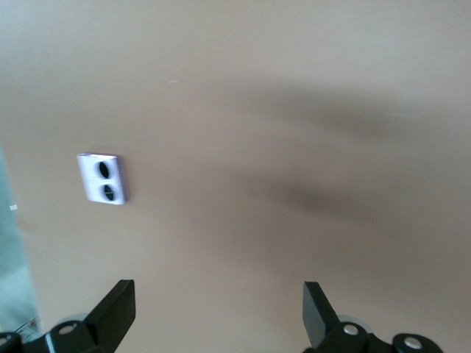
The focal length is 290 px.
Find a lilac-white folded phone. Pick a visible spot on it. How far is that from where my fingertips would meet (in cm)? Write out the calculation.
Where the fingertips would meet: pixel (219, 287), depth ~ 16.4 cm
Lilac-white folded phone: pixel (103, 179), depth ~ 47.2 cm
Ahead = object depth - fingertip depth = 47.2 - 16.4 = 30.8 cm
Right of the fingertips ~ -21.3 cm
Down from the fingertips ~ -6.3 cm
Total distance = sqrt(ahead**2 + right**2 + down**2) = sqrt(30.8**2 + (-21.3)**2 + (-6.3)**2) = 38.0 cm
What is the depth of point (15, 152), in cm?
56.0
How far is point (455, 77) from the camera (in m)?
0.271
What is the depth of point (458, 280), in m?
0.336
